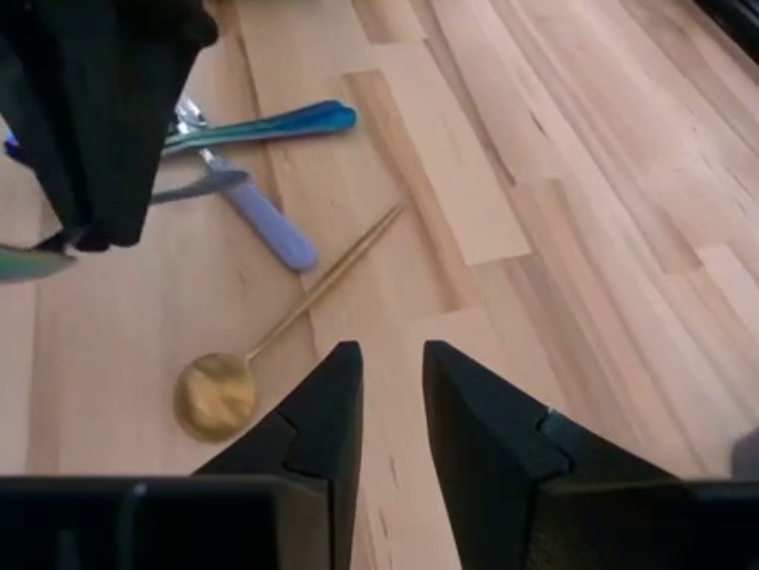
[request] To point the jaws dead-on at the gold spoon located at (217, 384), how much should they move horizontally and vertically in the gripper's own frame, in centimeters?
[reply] left 7.1cm, down 8.6cm
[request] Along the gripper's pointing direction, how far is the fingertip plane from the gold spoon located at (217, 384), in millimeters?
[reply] 124mm
